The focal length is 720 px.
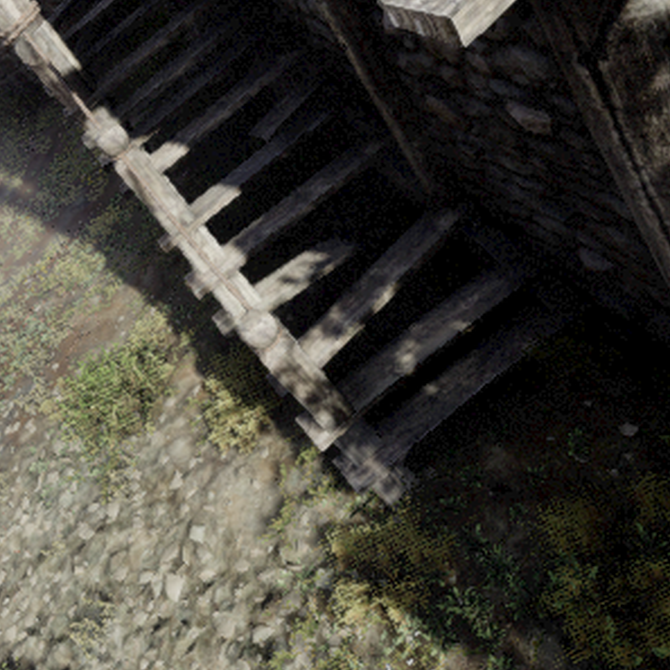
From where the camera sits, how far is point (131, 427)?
7982 millimetres

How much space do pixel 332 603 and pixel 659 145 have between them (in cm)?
406

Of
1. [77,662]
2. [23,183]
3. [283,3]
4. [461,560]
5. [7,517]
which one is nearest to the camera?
[461,560]

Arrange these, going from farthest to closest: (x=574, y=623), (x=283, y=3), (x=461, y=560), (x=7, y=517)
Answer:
(x=7, y=517) → (x=283, y=3) → (x=461, y=560) → (x=574, y=623)

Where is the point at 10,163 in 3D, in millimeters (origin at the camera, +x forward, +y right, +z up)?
(16330, -7991, 4199)

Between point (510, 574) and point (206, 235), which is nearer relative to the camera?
point (510, 574)

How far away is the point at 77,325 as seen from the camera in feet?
33.3

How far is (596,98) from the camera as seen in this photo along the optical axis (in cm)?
325

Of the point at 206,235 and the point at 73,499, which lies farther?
the point at 73,499

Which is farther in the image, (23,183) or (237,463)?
(23,183)

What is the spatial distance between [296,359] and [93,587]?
346 cm

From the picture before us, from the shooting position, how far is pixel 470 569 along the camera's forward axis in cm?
558

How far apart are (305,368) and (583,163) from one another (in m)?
2.46

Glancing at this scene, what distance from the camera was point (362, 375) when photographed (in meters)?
6.30

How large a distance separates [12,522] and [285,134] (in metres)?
5.45

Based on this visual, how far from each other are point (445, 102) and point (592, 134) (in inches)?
55.7

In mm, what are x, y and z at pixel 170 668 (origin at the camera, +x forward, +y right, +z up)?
(6257, -1401, -2663)

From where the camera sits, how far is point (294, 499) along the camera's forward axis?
21.8 ft

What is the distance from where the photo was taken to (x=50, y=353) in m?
10.1

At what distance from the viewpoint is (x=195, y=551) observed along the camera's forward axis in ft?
22.4

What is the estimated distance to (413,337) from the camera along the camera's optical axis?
20.6ft

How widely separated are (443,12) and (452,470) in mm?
4047

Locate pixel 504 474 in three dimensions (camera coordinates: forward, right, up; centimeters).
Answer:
(586, 120, -98)
